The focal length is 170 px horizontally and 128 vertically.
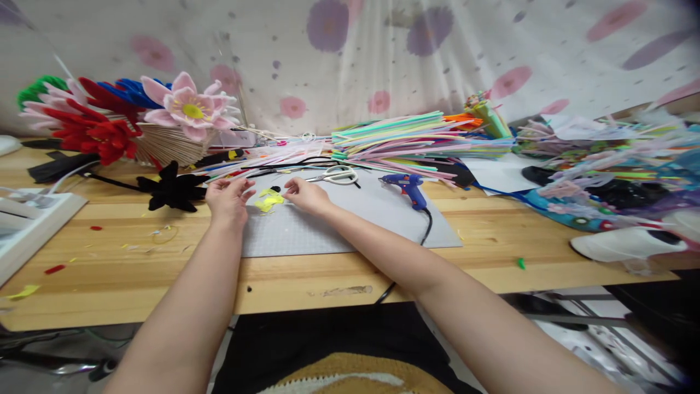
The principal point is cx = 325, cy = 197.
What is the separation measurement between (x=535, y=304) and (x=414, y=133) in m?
1.351

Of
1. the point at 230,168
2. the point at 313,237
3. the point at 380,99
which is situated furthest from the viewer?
the point at 380,99

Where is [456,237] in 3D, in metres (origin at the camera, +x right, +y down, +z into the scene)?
(0.269, 0.109, 0.356)

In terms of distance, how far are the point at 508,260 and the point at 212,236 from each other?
1.708 ft

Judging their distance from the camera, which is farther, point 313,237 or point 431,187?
point 431,187

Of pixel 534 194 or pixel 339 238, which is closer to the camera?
pixel 339 238

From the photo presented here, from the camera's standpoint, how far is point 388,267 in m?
0.238

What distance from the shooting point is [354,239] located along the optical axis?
27.1cm

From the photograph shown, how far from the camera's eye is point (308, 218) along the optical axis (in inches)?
14.31

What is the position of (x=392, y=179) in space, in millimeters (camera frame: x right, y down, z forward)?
(158, -53, 406)

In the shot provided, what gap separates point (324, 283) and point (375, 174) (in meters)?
0.358

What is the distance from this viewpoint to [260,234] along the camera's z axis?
33.1 centimetres

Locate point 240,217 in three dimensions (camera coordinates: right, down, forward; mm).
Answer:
(-138, 46, 284)

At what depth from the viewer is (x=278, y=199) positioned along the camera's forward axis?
0.392m

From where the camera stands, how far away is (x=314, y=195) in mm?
303

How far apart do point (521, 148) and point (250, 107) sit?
885 millimetres

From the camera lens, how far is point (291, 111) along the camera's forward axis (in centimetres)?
51.7

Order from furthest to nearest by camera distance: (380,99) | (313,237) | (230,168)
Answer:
(380,99), (230,168), (313,237)

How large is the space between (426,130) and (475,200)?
27.1 cm

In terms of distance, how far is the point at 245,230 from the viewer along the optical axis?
13.18 inches

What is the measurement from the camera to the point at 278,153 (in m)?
0.497

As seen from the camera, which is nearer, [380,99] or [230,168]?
[230,168]

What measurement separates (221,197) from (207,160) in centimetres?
29.2
